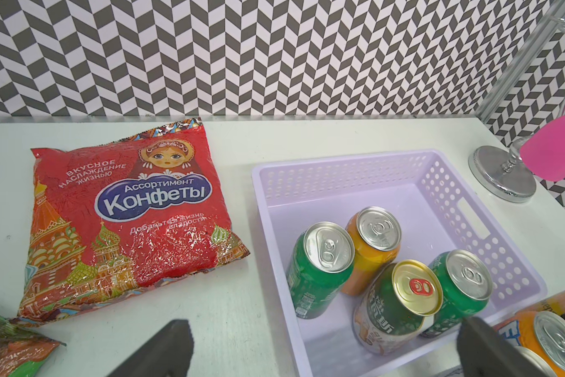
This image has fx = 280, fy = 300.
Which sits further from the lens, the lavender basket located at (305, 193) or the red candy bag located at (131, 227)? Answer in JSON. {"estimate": "lavender basket"}
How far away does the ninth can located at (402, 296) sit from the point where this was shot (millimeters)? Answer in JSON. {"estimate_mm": 280}
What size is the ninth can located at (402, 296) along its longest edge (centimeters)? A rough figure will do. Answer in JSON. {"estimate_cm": 12}
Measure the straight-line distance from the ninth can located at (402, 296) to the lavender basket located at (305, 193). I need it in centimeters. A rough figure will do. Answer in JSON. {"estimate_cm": 22}
